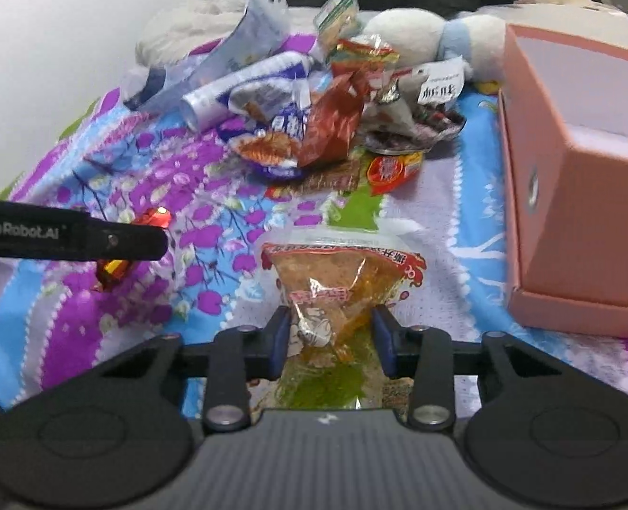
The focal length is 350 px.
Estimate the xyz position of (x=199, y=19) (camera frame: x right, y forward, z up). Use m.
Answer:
(-0.311, 0.732, 0.606)

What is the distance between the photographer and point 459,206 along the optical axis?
0.262 metres

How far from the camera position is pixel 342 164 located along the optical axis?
0.333m

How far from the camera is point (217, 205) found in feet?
0.988

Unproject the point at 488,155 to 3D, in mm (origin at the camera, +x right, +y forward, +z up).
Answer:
(169, 301, 95)

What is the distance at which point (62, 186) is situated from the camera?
330 millimetres

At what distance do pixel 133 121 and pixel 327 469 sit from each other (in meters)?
0.602

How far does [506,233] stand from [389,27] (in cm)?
33.4

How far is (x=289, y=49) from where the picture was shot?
0.517 metres

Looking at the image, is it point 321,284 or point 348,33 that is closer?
point 321,284

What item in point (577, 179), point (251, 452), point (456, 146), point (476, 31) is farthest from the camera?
point (476, 31)

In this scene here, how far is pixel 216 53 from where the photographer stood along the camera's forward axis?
0.415 m

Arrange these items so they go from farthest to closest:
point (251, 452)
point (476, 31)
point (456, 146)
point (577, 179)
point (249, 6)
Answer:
point (249, 6) → point (476, 31) → point (456, 146) → point (577, 179) → point (251, 452)

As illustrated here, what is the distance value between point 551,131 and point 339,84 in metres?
0.245

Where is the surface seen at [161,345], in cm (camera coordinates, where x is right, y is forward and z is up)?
(-4.0, 8.5, -2.4)

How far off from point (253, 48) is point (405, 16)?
0.740ft

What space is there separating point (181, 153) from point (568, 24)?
810 millimetres

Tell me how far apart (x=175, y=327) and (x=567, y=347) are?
0.799ft

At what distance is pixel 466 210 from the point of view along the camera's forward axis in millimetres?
258

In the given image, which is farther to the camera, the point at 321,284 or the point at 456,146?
the point at 456,146

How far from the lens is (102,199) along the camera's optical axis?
1.133 feet

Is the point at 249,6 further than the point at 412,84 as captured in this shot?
Yes

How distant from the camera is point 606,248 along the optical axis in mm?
124
